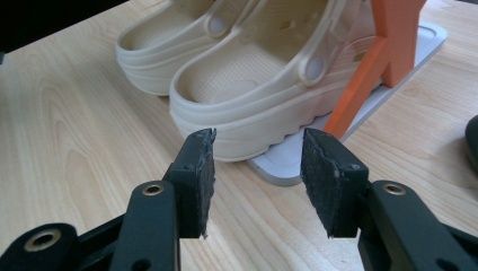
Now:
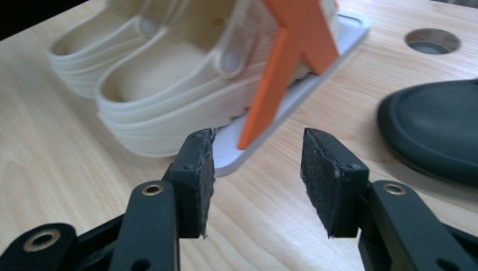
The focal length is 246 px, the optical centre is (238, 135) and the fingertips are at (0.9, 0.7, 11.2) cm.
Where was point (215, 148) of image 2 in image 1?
[281, 156]
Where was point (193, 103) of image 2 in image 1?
[271, 109]
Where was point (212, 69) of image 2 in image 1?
[295, 75]
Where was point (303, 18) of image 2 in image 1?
[402, 26]
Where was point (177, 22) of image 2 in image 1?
[250, 22]
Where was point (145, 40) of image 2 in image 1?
[212, 39]
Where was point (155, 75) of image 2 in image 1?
[223, 75]
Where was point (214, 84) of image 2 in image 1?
[294, 90]
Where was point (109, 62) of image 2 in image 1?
[174, 60]
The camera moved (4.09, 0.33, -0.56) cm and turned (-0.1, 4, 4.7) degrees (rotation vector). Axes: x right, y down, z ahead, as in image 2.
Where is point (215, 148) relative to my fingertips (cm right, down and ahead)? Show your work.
In image 1: (281, 156)
Lens distortion: small
Corrected for the turn = (281, 156) rotated by (0.1, -4, -4.7) degrees = (265, 153)
Parallax in x = 265 − 215 = 50 px
Pixels from centre = 265 − 238 = 27 px
Depth = (focal length × move right − pixels from centre × move ahead) / parallax = (246 × 4.09 − 27 × (-0.56)) / 50 = (1006.14 − (-15.12)) / 50 = 1021.26 / 50 = 20.4 cm
Right of the camera = (x − centre x) × depth / focal length = (215 − 238) × 20.4 / 246 = -1.9 cm
Down from the camera = (y − centre y) × depth / focal length = (148 − 135) × 20.4 / 246 = 1.1 cm
From the fingertips = (right, down, depth) − fingertips = (-1.9, 1.1, 20.4) − (0.9, 0.7, 11.2) = (-2.8, 0.4, 9.2) cm
If I closed now, would that point be between the fingertips? no
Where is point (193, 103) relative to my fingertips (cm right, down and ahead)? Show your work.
In image 1: (271, 109)
Lens distortion: small
Corrected for the turn = (271, 109) rotated by (0.1, -4, -4.7) degrees = (251, 107)
Parallax in x = 251 − 193 = 58 px
Pixels from centre = 251 − 238 = 13 px
Depth = (focal length × move right − pixels from centre × move ahead) / parallax = (246 × 4.09 − 13 × (-0.56)) / 58 = (1006.14 − (-7.28)) / 58 = 1013.42 / 58 = 17.5 cm
Right of the camera = (x − centre x) × depth / focal length = (193 − 238) × 17.5 / 246 = -3.2 cm
Down from the camera = (y − centre y) × depth / focal length = (103 − 135) × 17.5 / 246 = -2.3 cm
From the fingertips = (right, down, depth) − fingertips = (-3.2, -2.3, 17.5) − (0.9, 0.7, 11.2) = (-4.1, -3.0, 6.3) cm
If I closed now, would that point be between the fingertips? no
